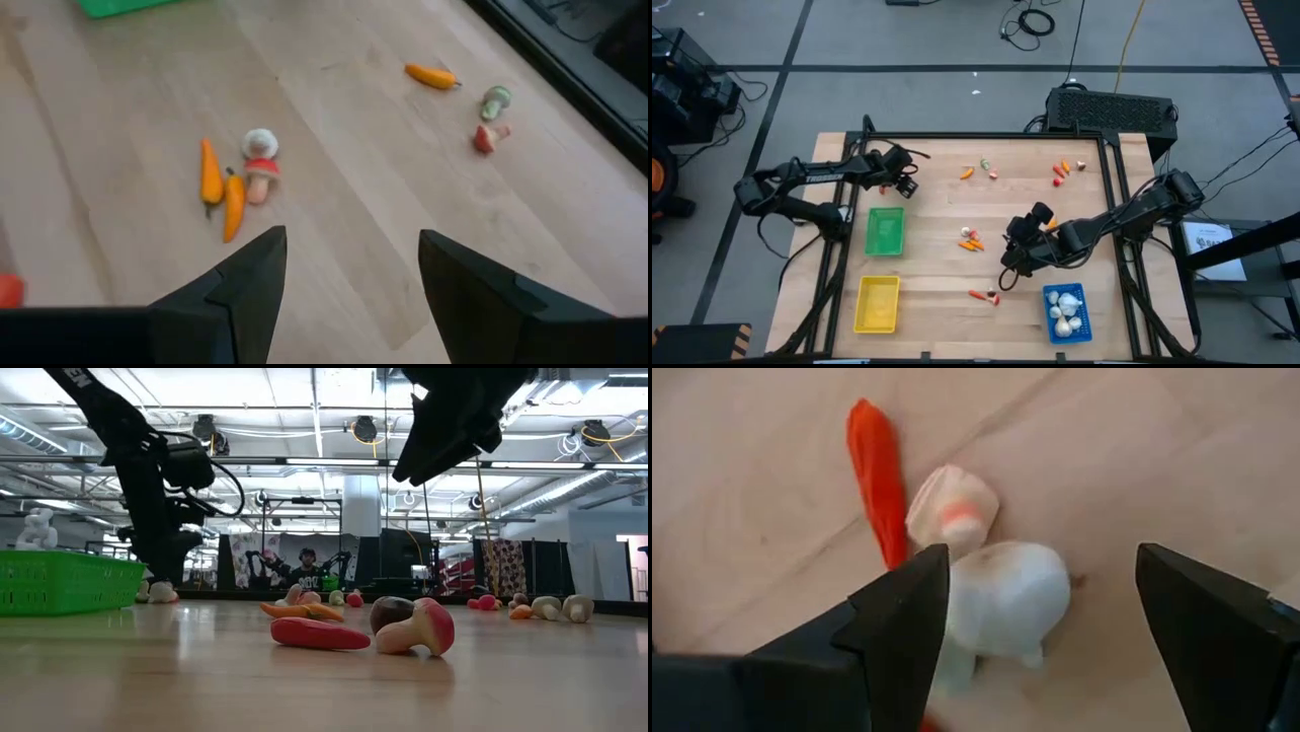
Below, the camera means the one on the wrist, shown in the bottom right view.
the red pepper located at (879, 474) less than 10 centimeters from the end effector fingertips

yes

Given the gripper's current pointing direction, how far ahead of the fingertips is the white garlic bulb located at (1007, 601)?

0.9 centimeters from the fingertips.

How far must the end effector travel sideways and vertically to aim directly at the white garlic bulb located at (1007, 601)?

Adjust 0.9 centimeters left and 1.5 centimeters down.

